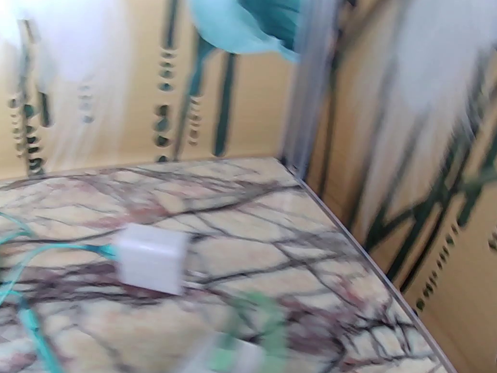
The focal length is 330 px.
Grasp planning: width of the white adapter cube located at <151, 259>? Measure in centimeters. Round it. Tell me briefly.
About 6 centimeters.
Give the depth of the white adapter cube located at <151, 259> relative to the camera. Measure in centimeters. Round it. Tell me briefly.
The camera is 24 centimeters from the white adapter cube located at <151, 259>.
